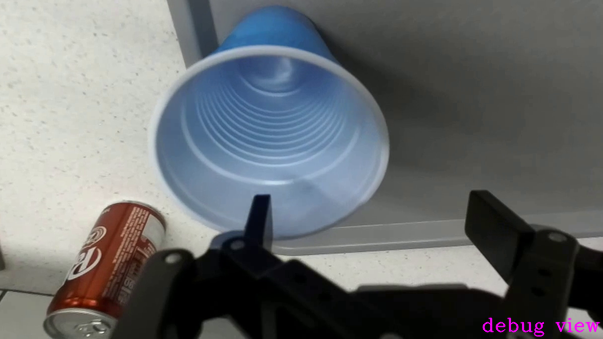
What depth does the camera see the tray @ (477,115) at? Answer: 26.7 cm, roughly.
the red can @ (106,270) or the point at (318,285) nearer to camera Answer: The point at (318,285) is closest.
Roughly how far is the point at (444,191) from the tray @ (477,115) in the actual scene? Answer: Roughly 7.5 cm in a straight line.
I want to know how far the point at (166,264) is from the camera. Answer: Somewhere near 10.4 cm.
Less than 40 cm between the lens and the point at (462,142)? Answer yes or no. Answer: yes
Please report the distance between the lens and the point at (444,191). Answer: Somewhere near 31.3 cm.
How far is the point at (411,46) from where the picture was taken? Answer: 23.4 cm or so.
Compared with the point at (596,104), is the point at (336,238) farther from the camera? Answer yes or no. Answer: yes
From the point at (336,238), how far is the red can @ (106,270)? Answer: They're about 18.9 cm apart.
